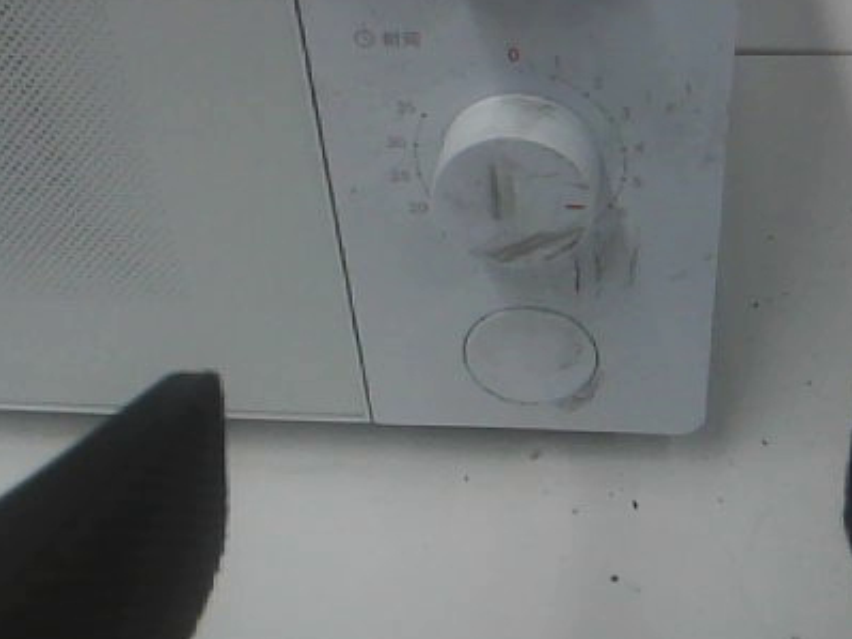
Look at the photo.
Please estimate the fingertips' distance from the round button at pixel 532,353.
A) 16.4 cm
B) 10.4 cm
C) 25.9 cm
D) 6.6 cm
A
